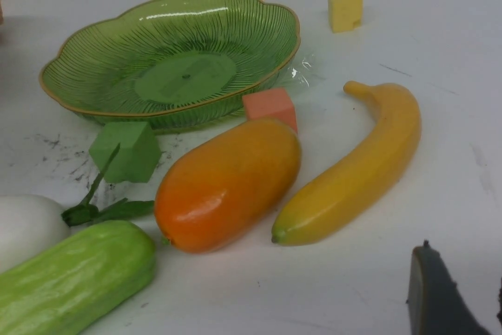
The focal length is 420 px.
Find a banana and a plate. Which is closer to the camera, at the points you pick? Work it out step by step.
Banana: at (358, 172), depth ~ 27.5 cm
Plate: at (116, 99), depth ~ 41.4 cm
Comparison: 27.5 < 41.4
Answer: banana
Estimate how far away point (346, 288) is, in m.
0.245
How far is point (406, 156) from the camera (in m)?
0.299
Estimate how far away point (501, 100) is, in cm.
36.5
